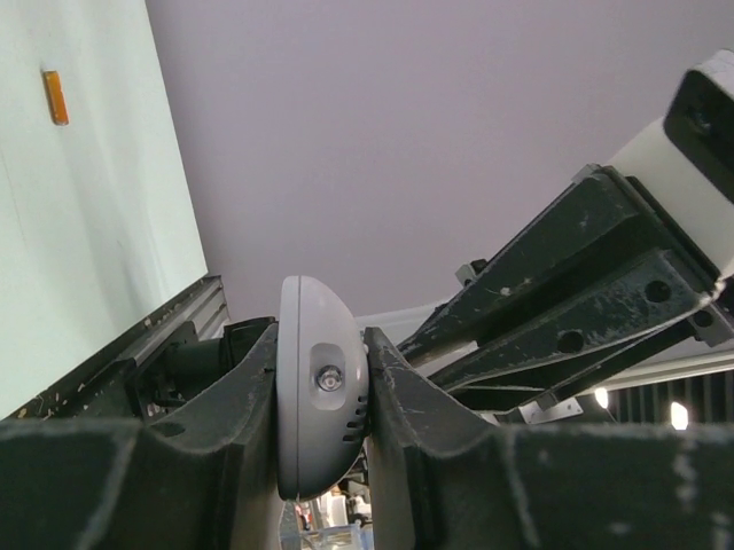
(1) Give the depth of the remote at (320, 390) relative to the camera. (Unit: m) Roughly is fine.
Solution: Around 0.10 metres.
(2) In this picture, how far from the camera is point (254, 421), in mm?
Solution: Point (254, 421) sits about 79 millimetres away.
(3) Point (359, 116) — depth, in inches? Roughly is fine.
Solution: Maybe 31 inches.
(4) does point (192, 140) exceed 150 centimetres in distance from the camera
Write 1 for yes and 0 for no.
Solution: 0
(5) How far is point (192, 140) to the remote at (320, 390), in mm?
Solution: 755 millimetres or so.
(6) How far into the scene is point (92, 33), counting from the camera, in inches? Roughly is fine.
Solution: About 19 inches.
